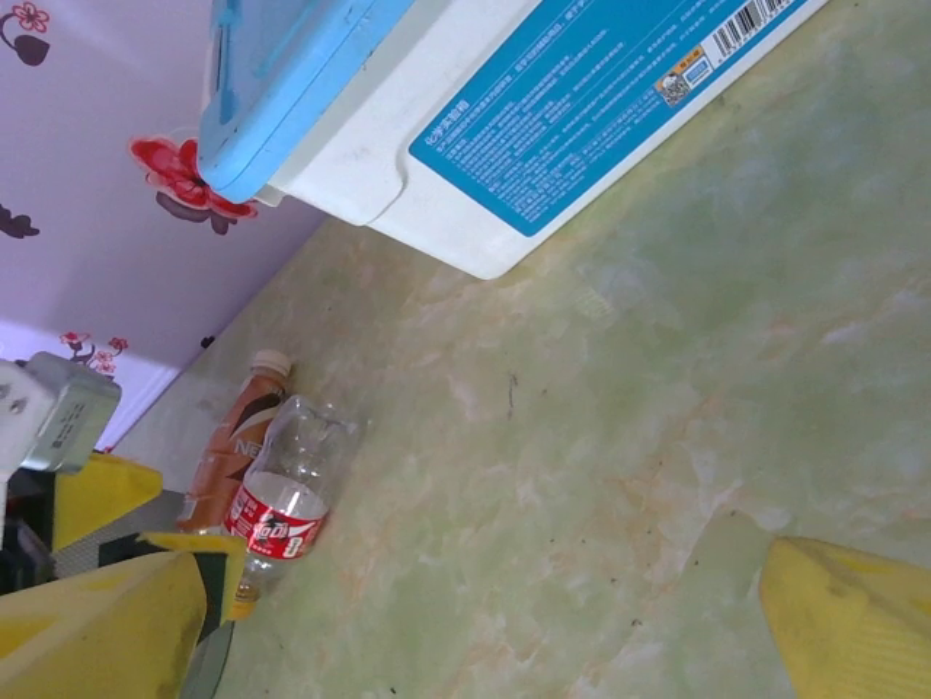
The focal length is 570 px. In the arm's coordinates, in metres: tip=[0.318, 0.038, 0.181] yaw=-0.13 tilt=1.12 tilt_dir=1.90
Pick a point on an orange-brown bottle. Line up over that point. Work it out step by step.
Orange-brown bottle: pixel (237, 440)
Spot straight below the gripper: (798, 614)
Error right in the image ≈ -0.360 m
Error up in the image ≈ 0.146 m
Image right, in the arm's axes = (cos(yaw), sin(yaw)) = (cos(-0.13), sin(-0.13)) = (0.992, -0.130)
Image up, in the arm's axes = (-sin(yaw), cos(yaw)) = (0.130, 0.992)
Move = error right × image right + error up × image up = -0.360 × (0.992, -0.130) + 0.146 × (0.130, 0.992) = (-0.338, 0.192) m
Target = tip + move = (0.318, 0.038) + (-0.338, 0.192) = (-0.020, 0.230) m
Length of the move = √((-0.338)² + 0.192²) = 0.389 m
Already lined up (within 0.02 m)? 0.389 ≥ 0.02, so no
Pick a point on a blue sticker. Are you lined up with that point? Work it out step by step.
Blue sticker: pixel (589, 76)
Spot straight below the gripper: (798, 614)
Error right in the image ≈ -0.004 m
Error up in the image ≈ 0.221 m
Image right, in the arm's axes = (cos(yaw), sin(yaw)) = (cos(-0.13), sin(-0.13)) = (0.992, -0.130)
Image up, in the arm's axes = (-sin(yaw), cos(yaw)) = (0.130, 0.992)
Move = error right × image right + error up × image up = -0.004 × (0.992, -0.130) + 0.221 × (0.130, 0.992) = (0.025, 0.220) m
Target = tip + move = (0.318, 0.038) + (0.025, 0.220) = (0.343, 0.258) m
Length of the move = √(0.025² + 0.220²) = 0.221 m
Lined up (within 0.02 m)? 0.221 ≥ 0.02, so no
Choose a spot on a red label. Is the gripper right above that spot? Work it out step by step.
Red label: pixel (272, 535)
Spot straight below the gripper: (798, 614)
Error right in the image ≈ -0.289 m
Error up in the image ≈ 0.063 m
Image right, in the arm's axes = (cos(yaw), sin(yaw)) = (cos(-0.13), sin(-0.13)) = (0.992, -0.130)
Image up, in the arm's axes = (-sin(yaw), cos(yaw)) = (0.130, 0.992)
Move = error right × image right + error up × image up = -0.289 × (0.992, -0.130) + 0.063 × (0.130, 0.992) = (-0.278, 0.100) m
Target = tip + move = (0.318, 0.038) + (-0.278, 0.100) = (0.040, 0.138) m
Length of the move = √((-0.278)² + 0.100²) = 0.295 m
Lined up (within 0.02 m)? 0.295 ≥ 0.02, so no
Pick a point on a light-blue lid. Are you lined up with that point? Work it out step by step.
Light-blue lid: pixel (288, 54)
Spot straight below the gripper: (798, 614)
Error right in the image ≈ -0.072 m
Error up in the image ≈ 0.190 m
Image right, in the arm's axes = (cos(yaw), sin(yaw)) = (cos(-0.13), sin(-0.13)) = (0.992, -0.130)
Image up, in the arm's axes = (-sin(yaw), cos(yaw)) = (0.130, 0.992)
Move = error right × image right + error up × image up = -0.072 × (0.992, -0.130) + 0.190 × (0.130, 0.992) = (-0.047, 0.198) m
Target = tip + move = (0.318, 0.038) + (-0.047, 0.198) = (0.271, 0.236) m
Length of the move = √((-0.047)² + 0.198²) = 0.204 m
Lined up (within 0.02 m)? 0.204 ≥ 0.02, so no
